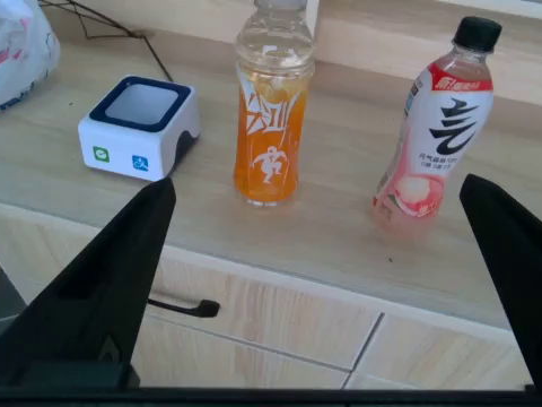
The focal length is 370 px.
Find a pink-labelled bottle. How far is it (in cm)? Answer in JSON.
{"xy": [435, 128], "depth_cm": 28.1}
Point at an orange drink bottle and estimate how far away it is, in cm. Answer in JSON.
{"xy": [270, 113], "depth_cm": 31.3}
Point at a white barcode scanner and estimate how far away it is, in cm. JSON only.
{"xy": [137, 128], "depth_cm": 38.1}
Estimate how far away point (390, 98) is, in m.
0.580
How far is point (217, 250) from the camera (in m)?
0.356
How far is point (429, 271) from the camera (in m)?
0.359
